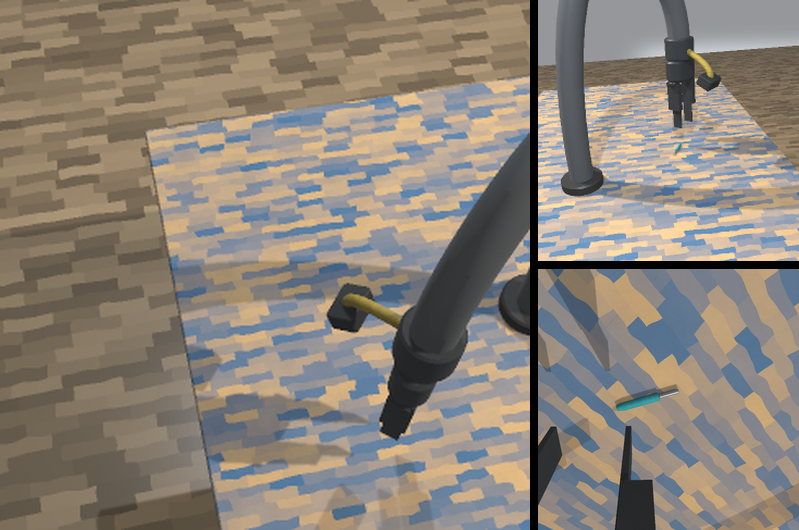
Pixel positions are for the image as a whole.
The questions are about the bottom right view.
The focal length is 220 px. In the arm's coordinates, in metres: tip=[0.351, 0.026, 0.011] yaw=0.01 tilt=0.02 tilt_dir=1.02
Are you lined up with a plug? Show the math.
Plug: pixel (644, 400)
Spot straight below the gripper: (604, 403)
Error right in the picture: about 0.036 m
Error up in the picture: about 0.006 m
Picture right, in the arm's axes = (cos(yaw), sin(yaw)) = (cos(0.01), sin(0.01)) = (1.000, 0.010)
Picture up, in the arm's axes = (-sin(yaw), cos(yaw)) = (-0.010, 1.000)
Move = error right * picture right + error up * picture up = 0.036 * (1.000, 0.010) + 0.006 * (-0.010, 1.000) = (0.036, 0.006) m
Target = tip + move = (0.351, 0.026) + (0.036, 0.006) = (0.387, 0.032) m
Distance to move = sqrt(0.036^2 + 0.006^2) = 0.036 m
Lined up (within 0.02 m)? 0.036 >= 0.02, so no
